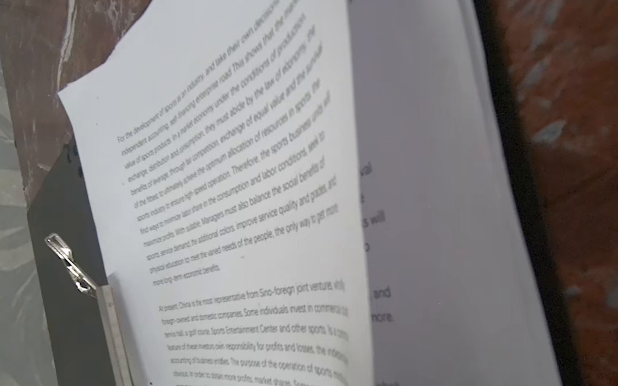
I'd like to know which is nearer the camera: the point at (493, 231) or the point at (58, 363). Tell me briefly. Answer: The point at (493, 231) is nearer.
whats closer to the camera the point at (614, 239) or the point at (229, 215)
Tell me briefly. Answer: The point at (614, 239), I think.
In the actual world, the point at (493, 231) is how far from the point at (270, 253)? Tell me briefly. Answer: ~3.0in
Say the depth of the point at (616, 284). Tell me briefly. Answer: Approximately 2.9in.
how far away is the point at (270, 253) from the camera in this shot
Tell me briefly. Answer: 5.5in from the camera.
